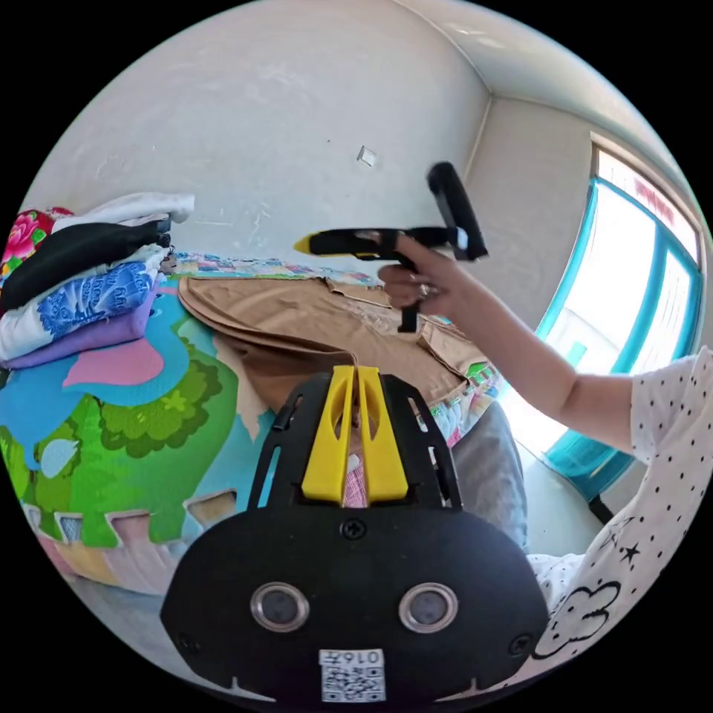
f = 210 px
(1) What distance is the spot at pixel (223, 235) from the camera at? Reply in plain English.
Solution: It's 31.0 inches away.
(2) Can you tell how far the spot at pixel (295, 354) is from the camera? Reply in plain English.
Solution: 11.8 inches from the camera.
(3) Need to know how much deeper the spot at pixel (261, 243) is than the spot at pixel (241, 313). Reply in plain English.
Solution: That's about 21.0 inches.
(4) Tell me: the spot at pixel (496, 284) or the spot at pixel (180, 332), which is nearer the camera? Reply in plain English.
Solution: The spot at pixel (180, 332) is nearer the lens.
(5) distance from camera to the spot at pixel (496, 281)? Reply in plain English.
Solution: Looks like 53.4 inches.
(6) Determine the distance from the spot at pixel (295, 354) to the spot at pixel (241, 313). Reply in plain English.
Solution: ~7.9 inches
